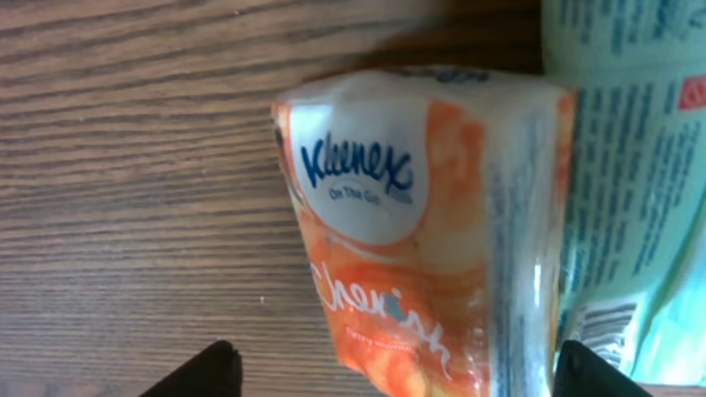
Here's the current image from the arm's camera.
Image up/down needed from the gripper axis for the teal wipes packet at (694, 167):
Up.
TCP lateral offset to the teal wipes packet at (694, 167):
Right: 5.1 cm.
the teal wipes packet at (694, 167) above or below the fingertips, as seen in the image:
Above.
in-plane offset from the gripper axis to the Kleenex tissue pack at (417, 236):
Right: 0.6 cm, up: 3.2 cm.
